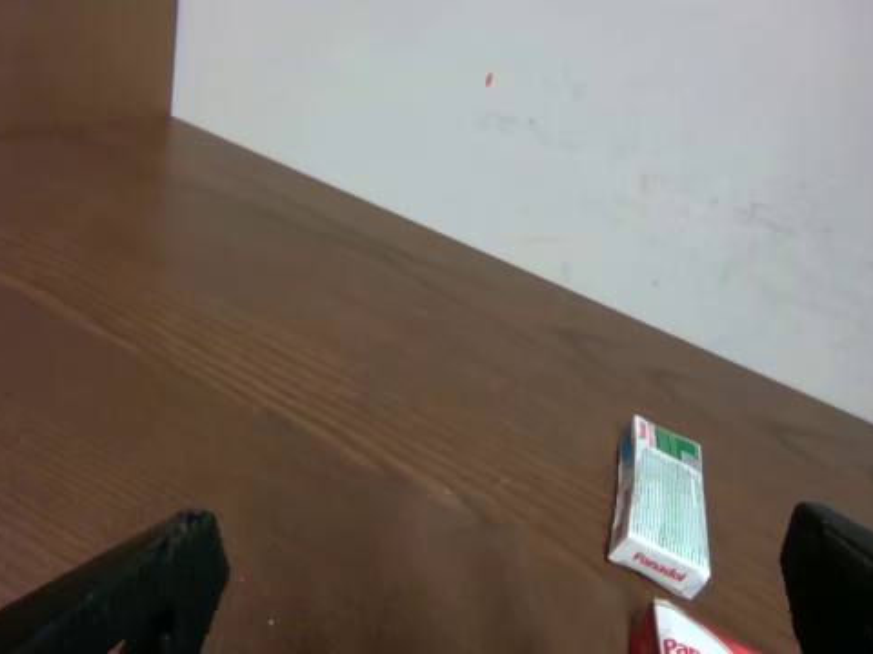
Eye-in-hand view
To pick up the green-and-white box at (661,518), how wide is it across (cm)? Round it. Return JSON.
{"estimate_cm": 5}
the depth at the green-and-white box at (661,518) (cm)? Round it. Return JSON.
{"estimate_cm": 33}
